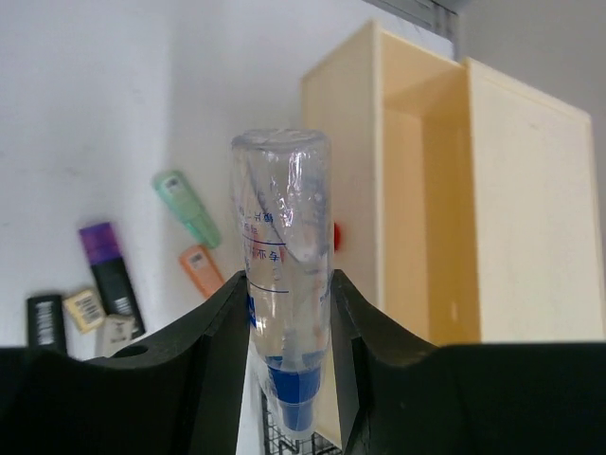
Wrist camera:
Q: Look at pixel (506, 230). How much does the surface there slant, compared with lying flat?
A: 0 degrees
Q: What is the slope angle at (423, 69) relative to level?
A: 82 degrees
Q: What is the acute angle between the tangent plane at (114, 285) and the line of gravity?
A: 85 degrees
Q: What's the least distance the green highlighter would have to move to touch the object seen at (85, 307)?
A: 95 millimeters
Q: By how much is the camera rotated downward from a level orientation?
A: 58 degrees
